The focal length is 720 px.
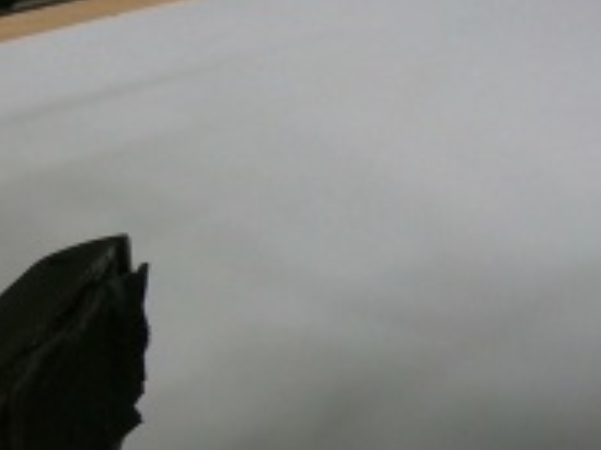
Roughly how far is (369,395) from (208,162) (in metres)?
0.149

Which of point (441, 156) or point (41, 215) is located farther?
point (441, 156)

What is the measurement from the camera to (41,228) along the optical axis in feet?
0.940

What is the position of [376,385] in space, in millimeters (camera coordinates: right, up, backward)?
(23, -50, -218)

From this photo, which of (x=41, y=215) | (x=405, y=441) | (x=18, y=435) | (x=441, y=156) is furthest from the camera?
(x=441, y=156)

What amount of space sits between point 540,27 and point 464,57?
2.73 inches

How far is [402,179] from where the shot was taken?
31.0 cm

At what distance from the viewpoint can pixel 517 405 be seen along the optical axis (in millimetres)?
210

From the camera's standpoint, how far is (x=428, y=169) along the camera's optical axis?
0.316 m

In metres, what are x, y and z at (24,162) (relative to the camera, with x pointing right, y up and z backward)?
(-0.124, 0.028, -0.327)

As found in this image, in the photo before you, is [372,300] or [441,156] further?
[441,156]

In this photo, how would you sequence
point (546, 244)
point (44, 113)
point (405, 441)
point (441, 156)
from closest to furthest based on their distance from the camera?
1. point (405, 441)
2. point (546, 244)
3. point (441, 156)
4. point (44, 113)

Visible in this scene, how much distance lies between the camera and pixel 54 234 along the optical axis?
0.284m

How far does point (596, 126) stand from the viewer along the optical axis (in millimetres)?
343

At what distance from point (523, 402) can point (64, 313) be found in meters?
0.167

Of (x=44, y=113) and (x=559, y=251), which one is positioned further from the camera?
(x=44, y=113)

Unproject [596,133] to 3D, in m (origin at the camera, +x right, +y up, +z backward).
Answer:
(0.142, 0.044, -0.339)

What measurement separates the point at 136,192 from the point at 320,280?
9.7 centimetres

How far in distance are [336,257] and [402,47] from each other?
7.80 inches

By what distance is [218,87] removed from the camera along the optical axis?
383 millimetres

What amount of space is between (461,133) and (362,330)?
0.461 ft

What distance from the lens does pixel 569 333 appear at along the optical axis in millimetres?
233

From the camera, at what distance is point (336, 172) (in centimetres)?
31.5
